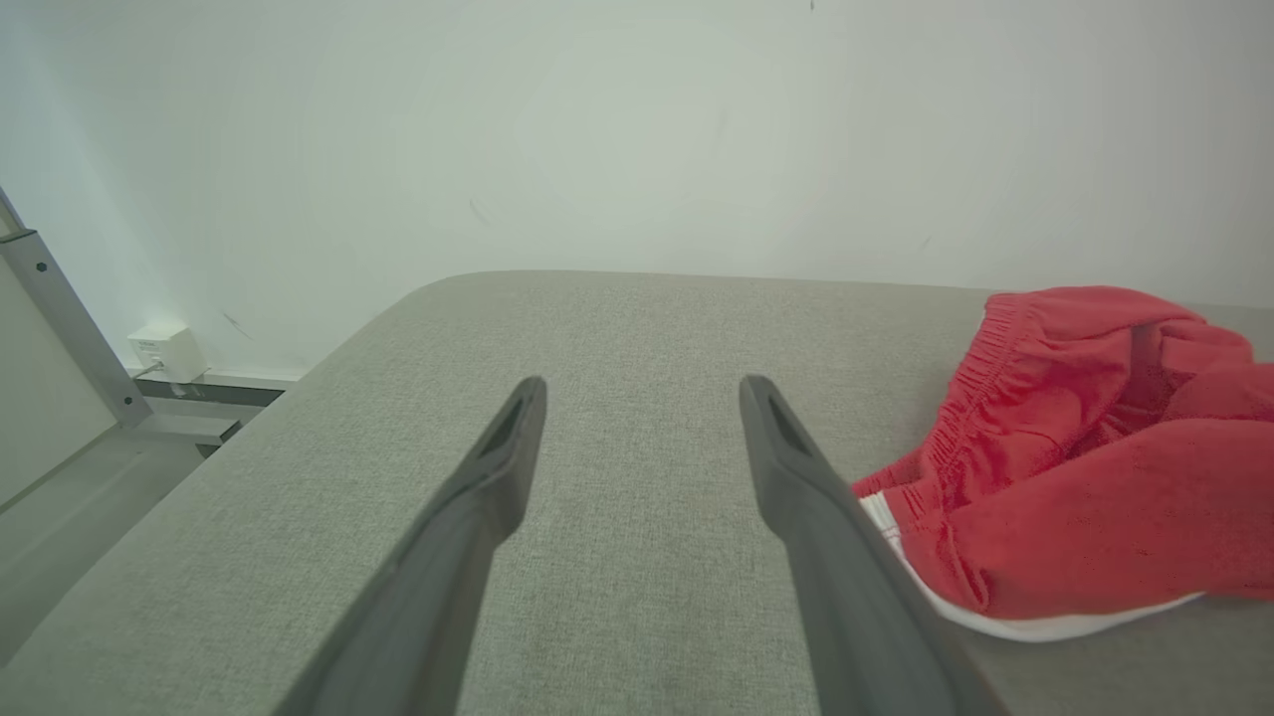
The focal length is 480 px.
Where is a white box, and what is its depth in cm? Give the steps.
Pixel: (163, 351)
Edge pixels: (153, 324), (186, 382)
Size in the image = sqrt((186 - 153)**2 + (382 - 324)**2) = 67 px
Actual size ~ 11.4 cm
Depth = focal length * actual size / size in the image = 480 * 11.4 / 67 = 81.7 cm
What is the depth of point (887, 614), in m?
0.06
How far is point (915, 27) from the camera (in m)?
0.49
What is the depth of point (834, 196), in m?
0.59
